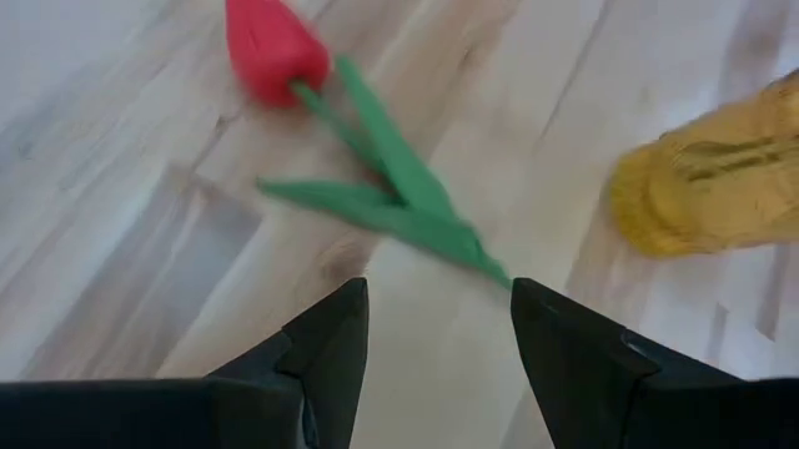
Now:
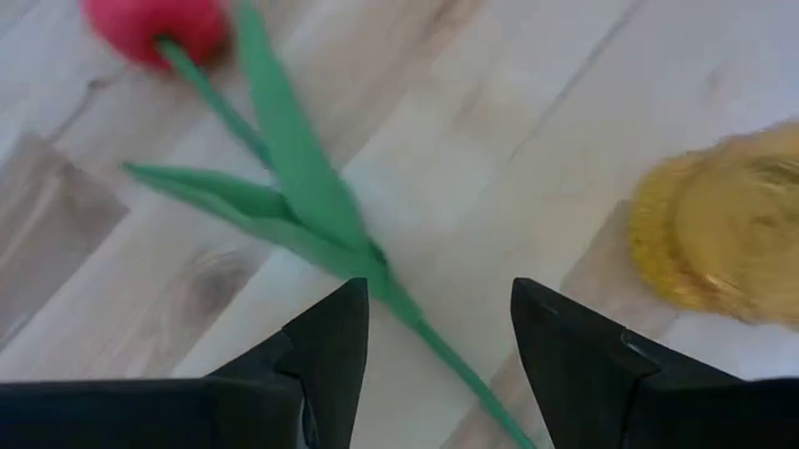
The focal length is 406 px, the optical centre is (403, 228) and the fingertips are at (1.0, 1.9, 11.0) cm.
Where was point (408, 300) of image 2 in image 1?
[492, 261]
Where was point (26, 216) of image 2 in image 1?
[180, 230]
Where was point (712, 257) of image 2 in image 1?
[679, 215]
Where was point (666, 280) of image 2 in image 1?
[650, 236]
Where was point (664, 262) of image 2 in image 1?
[648, 223]
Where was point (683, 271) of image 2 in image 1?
[662, 226]
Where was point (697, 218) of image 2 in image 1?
[664, 188]
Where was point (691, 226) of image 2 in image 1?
[661, 194]
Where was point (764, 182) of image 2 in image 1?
[698, 158]
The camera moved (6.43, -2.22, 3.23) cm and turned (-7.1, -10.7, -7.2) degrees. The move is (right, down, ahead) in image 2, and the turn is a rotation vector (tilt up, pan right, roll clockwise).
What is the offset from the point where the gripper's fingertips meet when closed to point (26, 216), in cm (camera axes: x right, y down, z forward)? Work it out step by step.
Same point in image 1: (180, 230)
Lens distortion: small
Without the rotation = (180, 230) rotated by (7.1, 10.7, 7.2) degrees = (273, 160)
Shift in x = 273 − 26 = 247 px
Pixels from centre = 273 − 403 = -130 px
Depth = (focal length × move right − pixels from centre × move ahead) / shift = (406 × 6.43 − (-130) × 3.23) / 247 = (2610.58 − (-419.9)) / 247 = 3030.48 / 247 = 12.3 cm
Right of the camera ≈ -11.6 cm
Down from the camera ≈ -0.4 cm
Offset = (right, down, depth) − fingertips = (-11.6, -0.4, 12.3) − (1.0, 1.9, 11.0) = (-12.6, -2.3, 1.3) cm
Between the fingers? no
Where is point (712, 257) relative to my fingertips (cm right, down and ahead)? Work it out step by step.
Same point in image 1: (679, 215)
Lens distortion: small
Without the rotation = (679, 215) rotated by (7.1, 10.7, 7.2) degrees = (813, 204)
Shift in x = 813 − 712 = 101 px
Pixels from centre = 813 − 403 = 410 px
Depth = (focal length × move right − pixels from centre × move ahead) / shift = (406 × 6.43 − 410 × 3.23) / 101 = (2610.58 − 1324.3) / 101 = 1286.28 / 101 = 12.7 cm
Right of the camera ≈ 9.8 cm
Down from the camera ≈ 0.9 cm
Offset = (right, down, depth) − fingertips = (9.8, 0.9, 12.7) − (1.0, 1.9, 11.0) = (8.8, -1.0, 1.7) cm
Between the fingers? no
